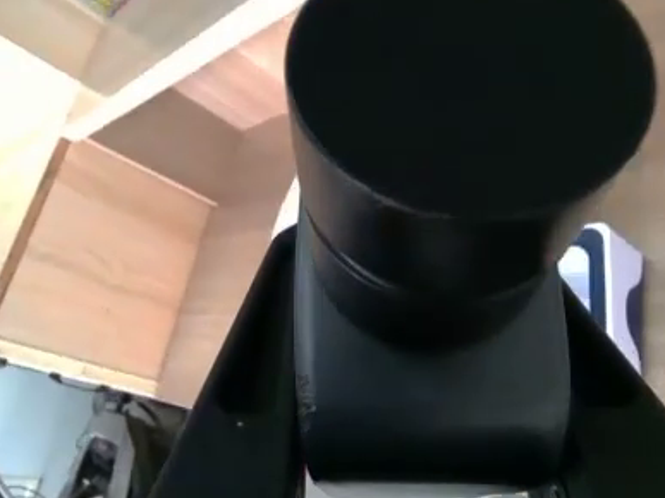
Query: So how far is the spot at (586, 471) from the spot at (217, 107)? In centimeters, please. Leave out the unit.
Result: 93.8
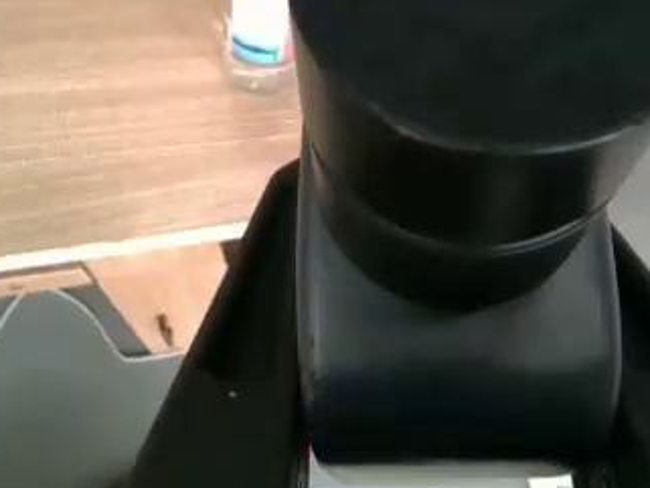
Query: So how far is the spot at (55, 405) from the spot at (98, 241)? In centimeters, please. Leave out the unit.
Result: 70.8
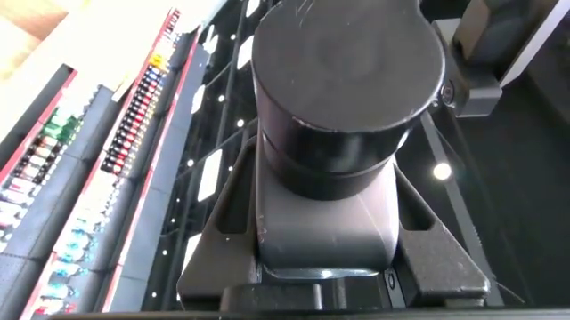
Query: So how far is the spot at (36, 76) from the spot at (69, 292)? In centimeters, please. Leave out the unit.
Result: 224.8
